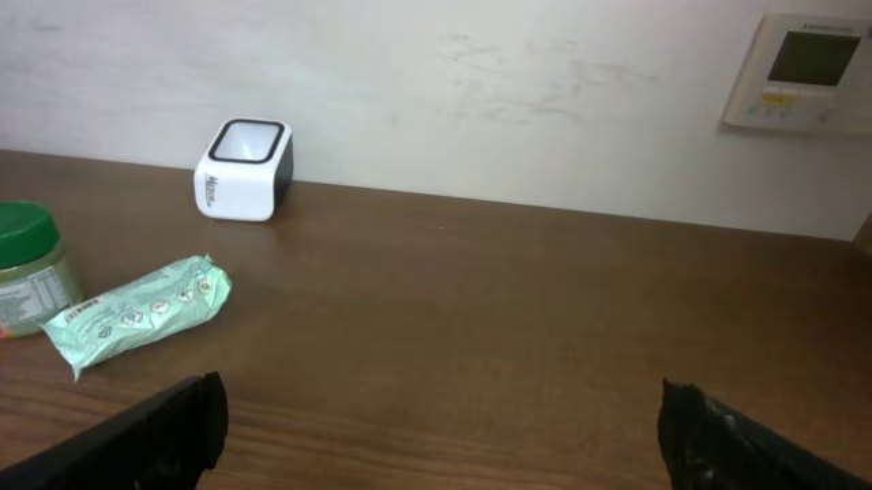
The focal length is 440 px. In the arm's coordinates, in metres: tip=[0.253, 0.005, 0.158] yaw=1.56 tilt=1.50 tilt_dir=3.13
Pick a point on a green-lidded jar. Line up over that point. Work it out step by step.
Green-lidded jar: at (41, 290)
Where the gripper would land: below the picture
Offset right in the picture ≈ -0.280 m
Offset up in the picture ≈ 0.195 m
Picture right, in the arm's axes = (cos(yaw), sin(yaw)) = (cos(1.56), sin(1.56)) = (0.011, 1.000)
Picture up, in the arm's axes = (-sin(yaw), cos(yaw)) = (-1.000, 0.011)
Move = offset right * picture right + offset up * picture up = -0.280 * (0.011, 1.000) + 0.195 * (-1.000, 0.011) = (-0.198, -0.278) m
Target = tip + move = (0.253, 0.005) + (-0.198, -0.278) = (0.055, -0.273) m
Distance to move = sqrt((-0.198)^2 + (-0.278)^2) = 0.341 m
Lined up already (within 0.02 m)? 0.341 >= 0.02, so no
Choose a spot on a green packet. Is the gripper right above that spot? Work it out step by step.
Green packet: at (173, 298)
Where the gripper would land: below the picture
Offset right in the picture ≈ -0.189 m
Offset up in the picture ≈ 0.204 m
Picture right, in the arm's axes = (cos(yaw), sin(yaw)) = (cos(1.56), sin(1.56)) = (0.011, 1.000)
Picture up, in the arm's axes = (-sin(yaw), cos(yaw)) = (-1.000, 0.011)
Move = offset right * picture right + offset up * picture up = -0.189 * (0.011, 1.000) + 0.204 * (-1.000, 0.011) = (-0.206, -0.187) m
Target = tip + move = (0.253, 0.005) + (-0.206, -0.187) = (0.047, -0.182) m
Distance to move = sqrt((-0.206)^2 + (-0.187)^2) = 0.278 m
Lined up (within 0.02 m)? 0.278 >= 0.02, so no
